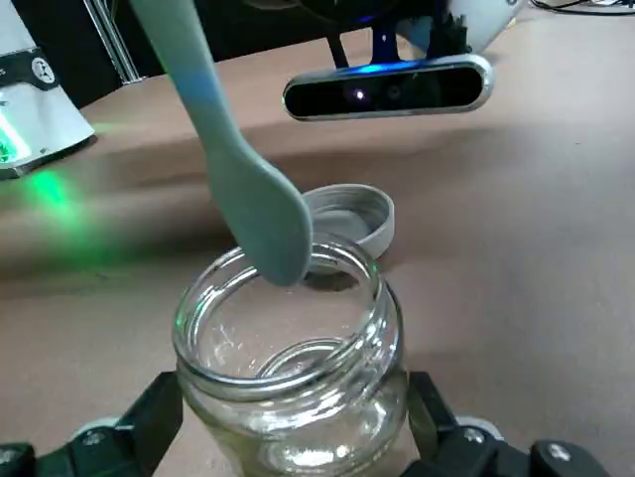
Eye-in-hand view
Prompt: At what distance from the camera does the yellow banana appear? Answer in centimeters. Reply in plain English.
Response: I can't spot any yellow banana.

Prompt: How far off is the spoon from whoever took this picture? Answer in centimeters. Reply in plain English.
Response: From the viewpoint of this photo, the spoon is 11.9 centimetres away.

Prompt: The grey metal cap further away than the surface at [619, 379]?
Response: Yes

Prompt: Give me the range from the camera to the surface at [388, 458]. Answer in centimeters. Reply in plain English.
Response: The surface at [388, 458] lies at roughly 14.8 centimetres from the camera.

